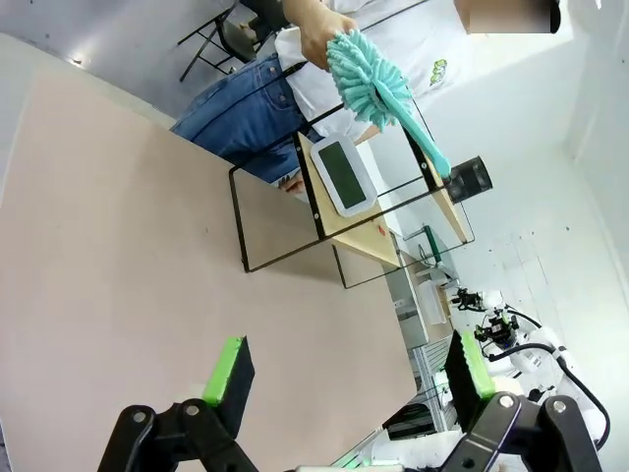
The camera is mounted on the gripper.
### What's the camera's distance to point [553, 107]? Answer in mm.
Maybe 2425 mm.

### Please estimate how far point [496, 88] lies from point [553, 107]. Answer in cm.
About 71.1 cm.

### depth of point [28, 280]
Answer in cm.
It's about 26.5 cm away.

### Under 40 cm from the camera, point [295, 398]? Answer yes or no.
no

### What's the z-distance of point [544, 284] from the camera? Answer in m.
It's 3.040 m away.

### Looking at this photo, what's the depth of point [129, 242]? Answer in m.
I'd estimate 0.401 m.

